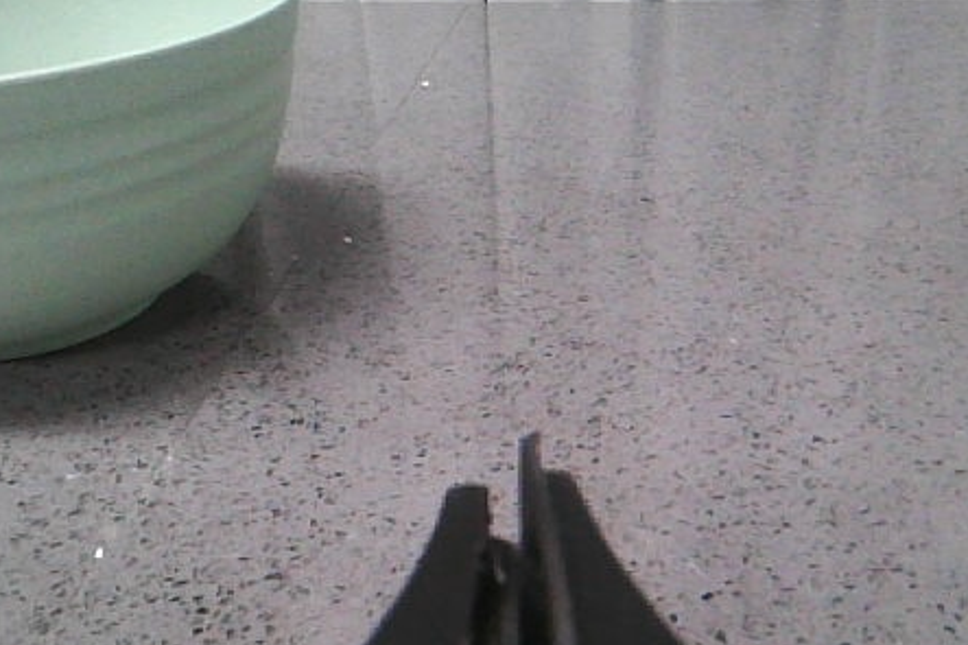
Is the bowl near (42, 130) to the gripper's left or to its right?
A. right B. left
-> B
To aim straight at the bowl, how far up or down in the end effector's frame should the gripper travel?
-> 0.014 m up
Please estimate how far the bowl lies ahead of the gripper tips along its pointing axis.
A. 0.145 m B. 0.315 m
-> A
